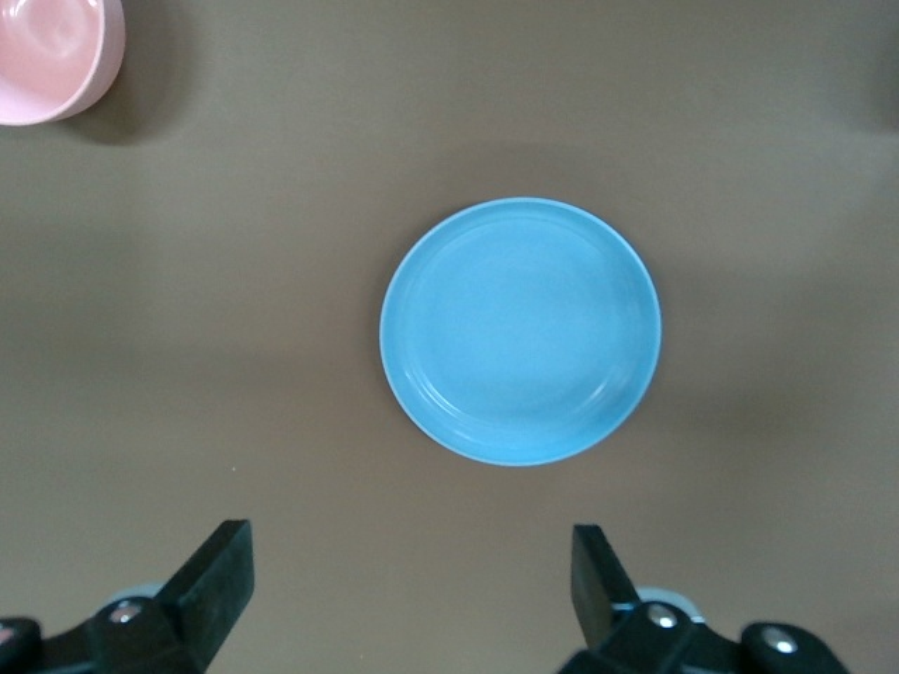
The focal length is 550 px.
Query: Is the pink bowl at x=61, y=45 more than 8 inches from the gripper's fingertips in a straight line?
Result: Yes
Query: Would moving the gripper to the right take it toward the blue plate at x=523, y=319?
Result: Yes
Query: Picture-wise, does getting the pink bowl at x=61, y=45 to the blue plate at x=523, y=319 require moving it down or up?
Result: down
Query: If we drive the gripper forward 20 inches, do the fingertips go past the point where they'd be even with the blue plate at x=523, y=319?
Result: Yes
